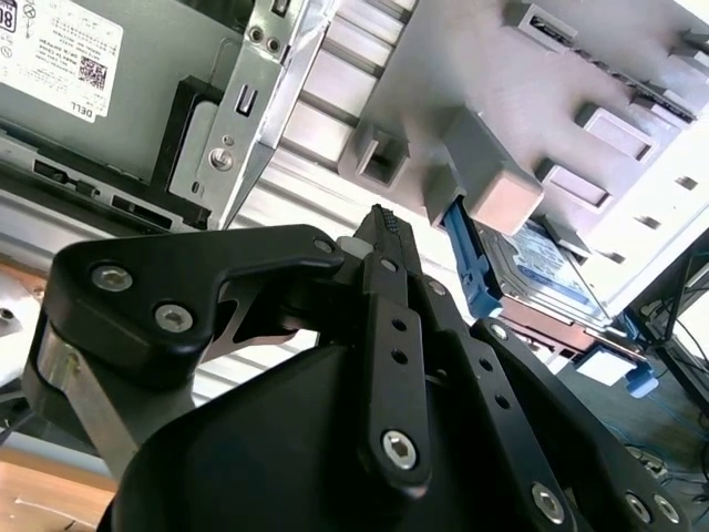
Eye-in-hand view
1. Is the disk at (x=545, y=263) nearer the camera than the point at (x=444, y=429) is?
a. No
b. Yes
a
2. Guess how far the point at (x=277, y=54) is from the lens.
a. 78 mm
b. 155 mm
b
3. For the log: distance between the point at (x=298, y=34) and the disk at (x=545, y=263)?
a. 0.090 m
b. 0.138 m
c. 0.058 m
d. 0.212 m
d
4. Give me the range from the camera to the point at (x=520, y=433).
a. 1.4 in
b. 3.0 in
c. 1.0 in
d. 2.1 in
b
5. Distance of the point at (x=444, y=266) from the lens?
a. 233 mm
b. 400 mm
b
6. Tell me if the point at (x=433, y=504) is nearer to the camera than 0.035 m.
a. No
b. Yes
a
